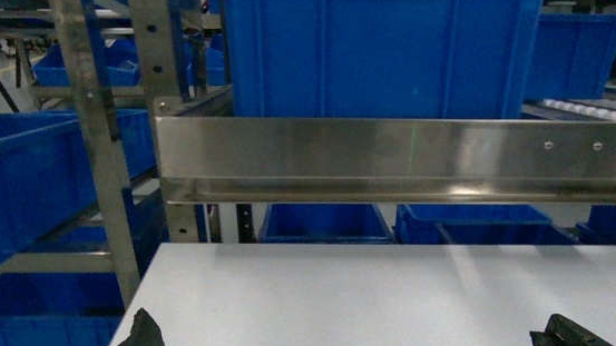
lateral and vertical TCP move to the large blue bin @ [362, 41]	Right by 0.04 m and up by 0.01 m
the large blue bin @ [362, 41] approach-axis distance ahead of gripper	0.44 m
